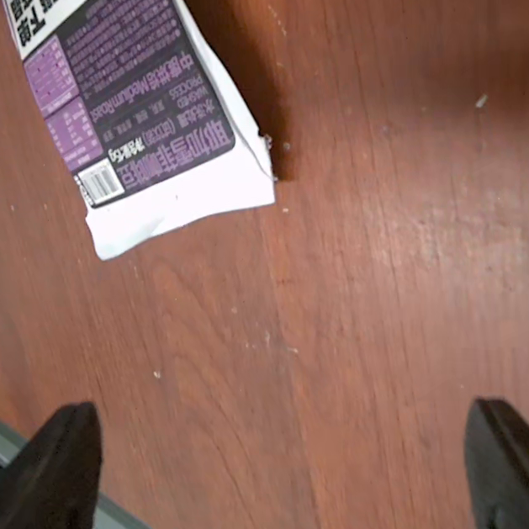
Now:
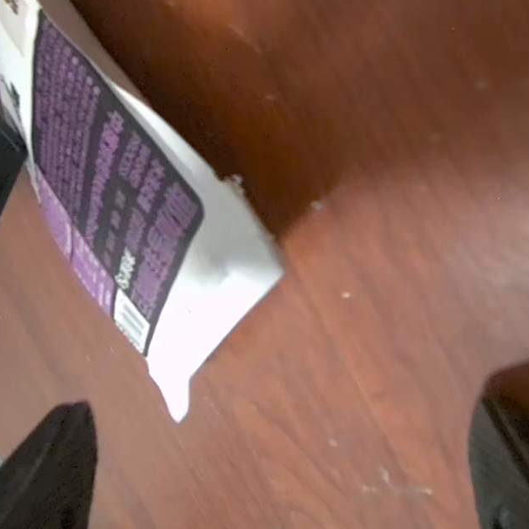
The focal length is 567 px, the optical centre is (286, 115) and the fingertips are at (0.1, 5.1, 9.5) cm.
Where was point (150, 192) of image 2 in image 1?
[193, 117]
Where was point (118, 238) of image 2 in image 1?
[134, 128]
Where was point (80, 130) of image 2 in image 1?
[141, 46]
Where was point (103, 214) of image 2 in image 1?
[127, 107]
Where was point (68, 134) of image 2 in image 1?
[124, 41]
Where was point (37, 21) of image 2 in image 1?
out of view
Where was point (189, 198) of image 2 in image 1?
[226, 134]
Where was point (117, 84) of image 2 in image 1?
[195, 34]
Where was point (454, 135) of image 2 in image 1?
[396, 133]
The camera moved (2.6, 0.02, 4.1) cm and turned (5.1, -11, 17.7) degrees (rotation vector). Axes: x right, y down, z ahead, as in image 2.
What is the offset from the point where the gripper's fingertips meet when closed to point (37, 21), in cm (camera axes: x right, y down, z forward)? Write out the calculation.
In image 1: out of view, so can't triangulate
Depth ≈ 12.3 cm
Right of the camera = (x − centre x) × depth ÷ focal length = (37 − 286) × 12.3 ÷ 567 = -5.4 cm
Down from the camera = (y − centre y) × depth ÷ focal length = (21 − 115) × 12.3 ÷ 567 = -2.0 cm
Offset = (right, down, depth) − fingertips = (-5.4, -2.0, 12.3) − (0.1, 5.1, 9.5) = (-5.5, -7.1, 2.8) cm
Would closing now pinch that exact spot? no
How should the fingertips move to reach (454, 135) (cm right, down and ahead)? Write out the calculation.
In image 1: (396, 133)
Lens distortion: small
Without the rotation = (396, 133) rotated by (-5.1, 11, -17.7) degrees = (522, 132)
Disparity in x = 522 − 454 = 68 px
Pixels from centre = 522 − 286 = 236 px
Depth = (focal length × move right − pixels from centre × move ahead) ÷ disparity = (567 × 2.6 − 236 × 4.1) ÷ 68 = (1474.2 − 967.6) ÷ 68 = 506.6 ÷ 68 = 7.5 cm
Right of the camera = (x − centre x) × depth ÷ focal length = (454 − 286) × 7.5 ÷ 567 = 2.2 cm
Down from the camera = (y − centre y) × depth ÷ focal length = (135 − 115) × 7.5 ÷ 567 = 0.3 cm
Offset = (right, down, depth) − fingertips = (2.2, 0.3, 7.5) − (0.1, 5.1, 9.5) = (2.1, -4.8, -2.0) cm
Would closing now pinch that exact spot? no
